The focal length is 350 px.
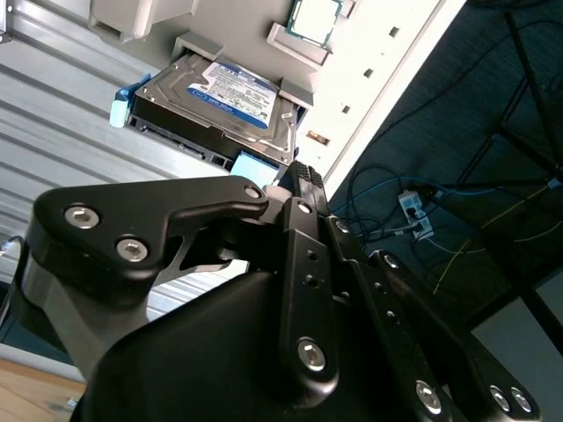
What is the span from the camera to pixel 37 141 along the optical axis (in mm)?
389

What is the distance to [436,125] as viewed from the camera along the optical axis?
1184mm

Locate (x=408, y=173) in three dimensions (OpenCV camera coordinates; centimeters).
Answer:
(47.7, -13.3, 129.2)

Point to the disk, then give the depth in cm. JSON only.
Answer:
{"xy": [219, 98], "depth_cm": 24.1}

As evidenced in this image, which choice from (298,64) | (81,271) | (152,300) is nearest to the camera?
(81,271)

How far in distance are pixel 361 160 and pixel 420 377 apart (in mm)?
1255

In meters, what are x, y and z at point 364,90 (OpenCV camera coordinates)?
(0.082, -0.116, 0.340)

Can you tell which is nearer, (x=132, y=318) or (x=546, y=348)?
(x=132, y=318)

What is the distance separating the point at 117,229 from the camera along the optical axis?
7.4cm

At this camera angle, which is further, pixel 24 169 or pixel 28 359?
pixel 28 359

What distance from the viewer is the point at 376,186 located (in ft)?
4.371

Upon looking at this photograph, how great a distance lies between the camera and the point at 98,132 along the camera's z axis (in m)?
0.378

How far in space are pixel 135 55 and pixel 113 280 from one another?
0.324m

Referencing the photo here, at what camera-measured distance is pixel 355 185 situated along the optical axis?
1.337 m

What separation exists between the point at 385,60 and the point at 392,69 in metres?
0.011

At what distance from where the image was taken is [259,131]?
22.9cm

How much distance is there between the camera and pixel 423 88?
112.2cm

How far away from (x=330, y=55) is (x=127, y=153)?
243 millimetres
